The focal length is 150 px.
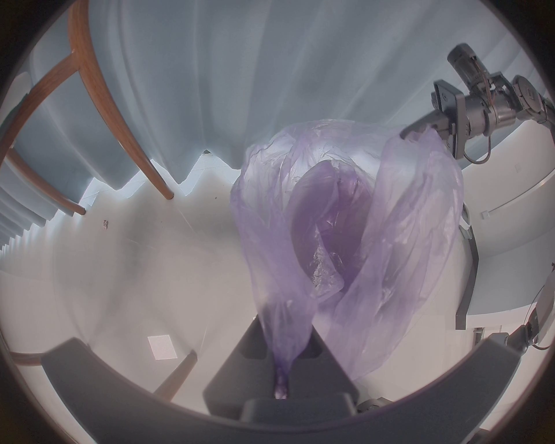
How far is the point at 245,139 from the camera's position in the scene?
32.4 cm

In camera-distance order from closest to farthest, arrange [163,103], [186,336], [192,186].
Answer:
[163,103] < [186,336] < [192,186]

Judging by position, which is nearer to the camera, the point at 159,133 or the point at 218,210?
the point at 159,133

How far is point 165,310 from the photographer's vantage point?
282 millimetres

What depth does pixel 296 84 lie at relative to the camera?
0.29 metres

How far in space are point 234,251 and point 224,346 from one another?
25.7cm

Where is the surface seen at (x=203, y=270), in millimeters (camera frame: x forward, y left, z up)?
(341, 185, -121)

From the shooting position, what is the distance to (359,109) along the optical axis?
382mm

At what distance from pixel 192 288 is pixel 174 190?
27.9 cm

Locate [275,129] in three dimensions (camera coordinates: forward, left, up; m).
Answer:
(0.421, 0.007, 0.288)

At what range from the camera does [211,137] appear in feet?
1.19

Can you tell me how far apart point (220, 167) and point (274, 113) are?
232mm

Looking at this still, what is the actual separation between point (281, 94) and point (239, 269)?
0.46 m

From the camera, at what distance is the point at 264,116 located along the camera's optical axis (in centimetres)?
33.0

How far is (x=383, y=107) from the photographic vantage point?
1.070 feet

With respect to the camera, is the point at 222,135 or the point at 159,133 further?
the point at 222,135

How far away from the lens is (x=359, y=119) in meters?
0.41

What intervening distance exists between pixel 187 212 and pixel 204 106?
0.28 meters

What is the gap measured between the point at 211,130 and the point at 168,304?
46.0cm

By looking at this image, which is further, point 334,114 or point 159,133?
point 334,114

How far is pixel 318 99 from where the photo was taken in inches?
11.37

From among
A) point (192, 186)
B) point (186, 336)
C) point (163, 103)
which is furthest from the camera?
point (192, 186)

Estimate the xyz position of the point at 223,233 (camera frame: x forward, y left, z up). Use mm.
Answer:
(385, 145, -30)
